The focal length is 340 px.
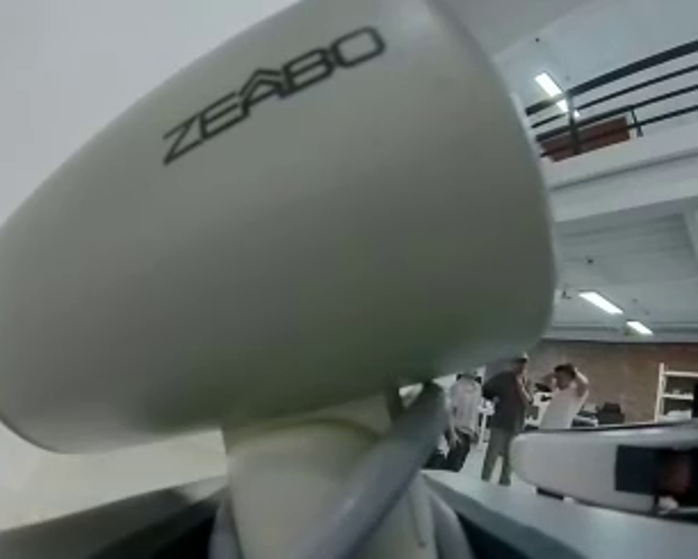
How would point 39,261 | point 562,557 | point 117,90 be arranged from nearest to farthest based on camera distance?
point 562,557, point 39,261, point 117,90

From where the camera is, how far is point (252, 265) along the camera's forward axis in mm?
60

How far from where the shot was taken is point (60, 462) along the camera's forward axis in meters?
0.441

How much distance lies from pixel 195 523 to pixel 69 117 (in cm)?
76.4

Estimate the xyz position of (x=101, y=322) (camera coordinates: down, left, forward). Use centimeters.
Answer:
(0.9, 5.6, 6.6)

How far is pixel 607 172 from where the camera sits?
2.091 metres

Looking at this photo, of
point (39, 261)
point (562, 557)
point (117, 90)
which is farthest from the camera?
point (117, 90)

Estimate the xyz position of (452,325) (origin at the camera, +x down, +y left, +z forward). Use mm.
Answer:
(9, -20, 66)

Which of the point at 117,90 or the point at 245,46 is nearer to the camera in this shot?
the point at 245,46

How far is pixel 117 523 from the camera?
0.198ft

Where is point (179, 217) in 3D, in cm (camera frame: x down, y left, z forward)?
(-1.2, 3.2, 6.1)

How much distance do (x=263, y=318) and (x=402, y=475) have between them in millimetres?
43

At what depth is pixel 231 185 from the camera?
60 millimetres

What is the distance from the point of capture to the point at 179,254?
61mm

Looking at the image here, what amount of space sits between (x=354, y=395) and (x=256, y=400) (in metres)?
0.023

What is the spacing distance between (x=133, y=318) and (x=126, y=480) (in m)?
0.667

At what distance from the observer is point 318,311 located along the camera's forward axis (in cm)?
6.2

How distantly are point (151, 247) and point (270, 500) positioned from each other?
0.063 metres

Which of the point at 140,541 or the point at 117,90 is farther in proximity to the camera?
the point at 117,90

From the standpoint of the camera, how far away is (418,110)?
55 mm

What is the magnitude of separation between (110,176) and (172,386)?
51 millimetres

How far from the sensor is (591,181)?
221.4 cm

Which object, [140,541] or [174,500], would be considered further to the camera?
[174,500]
